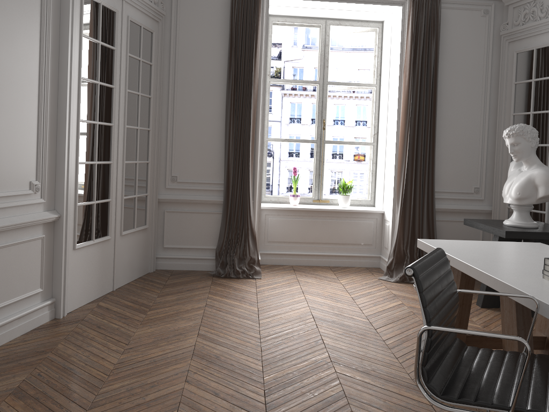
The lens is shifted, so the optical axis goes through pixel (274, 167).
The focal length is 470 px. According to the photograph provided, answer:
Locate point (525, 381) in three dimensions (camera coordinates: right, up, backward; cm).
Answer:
(88, -75, -167)

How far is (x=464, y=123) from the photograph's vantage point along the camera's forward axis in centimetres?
535

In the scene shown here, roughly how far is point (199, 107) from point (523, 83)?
3.44 meters

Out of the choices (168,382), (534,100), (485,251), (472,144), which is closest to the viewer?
(168,382)

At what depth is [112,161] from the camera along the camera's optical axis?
4.20 m

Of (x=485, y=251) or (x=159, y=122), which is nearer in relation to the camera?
(x=485, y=251)

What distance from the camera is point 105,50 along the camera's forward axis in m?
4.04

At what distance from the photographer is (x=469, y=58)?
17.5 ft

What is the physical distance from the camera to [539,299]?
6.43 feet

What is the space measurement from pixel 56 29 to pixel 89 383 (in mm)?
2448

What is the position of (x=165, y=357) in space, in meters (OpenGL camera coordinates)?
(-0.69, -1.19, -2.98)

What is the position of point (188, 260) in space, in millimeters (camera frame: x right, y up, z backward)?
(-940, -1020, -5176)

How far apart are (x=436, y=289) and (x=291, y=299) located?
263 cm

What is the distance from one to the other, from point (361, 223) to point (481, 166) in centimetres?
151

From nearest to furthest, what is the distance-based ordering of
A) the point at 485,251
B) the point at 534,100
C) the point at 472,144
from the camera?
the point at 485,251
the point at 534,100
the point at 472,144

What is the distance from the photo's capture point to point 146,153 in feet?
15.8

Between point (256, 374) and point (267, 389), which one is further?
point (256, 374)

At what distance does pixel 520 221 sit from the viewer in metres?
4.17

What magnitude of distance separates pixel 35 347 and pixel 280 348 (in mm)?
1581

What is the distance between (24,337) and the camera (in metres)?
3.20

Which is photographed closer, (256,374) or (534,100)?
(256,374)

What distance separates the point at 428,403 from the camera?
254 cm

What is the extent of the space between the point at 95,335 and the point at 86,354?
1.07 ft
